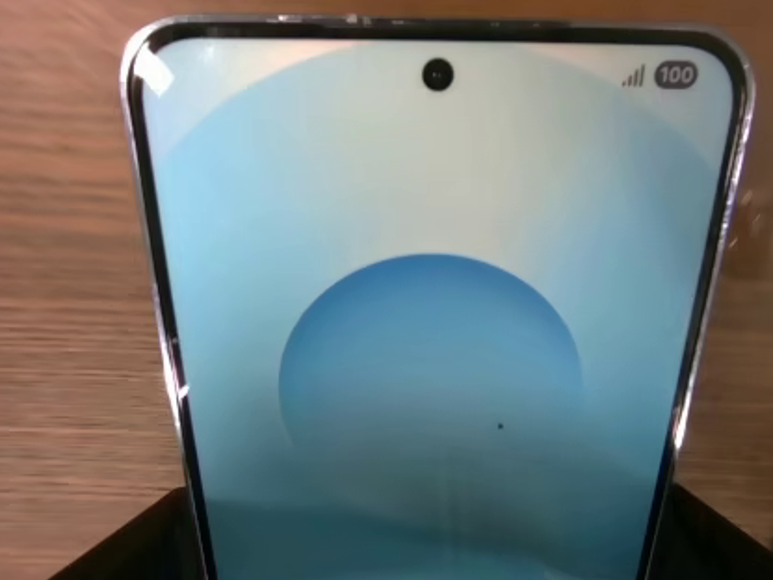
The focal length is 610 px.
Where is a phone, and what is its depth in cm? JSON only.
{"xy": [439, 186], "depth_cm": 7.5}
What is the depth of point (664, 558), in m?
0.09
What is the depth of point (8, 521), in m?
0.14
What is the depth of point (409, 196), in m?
0.07
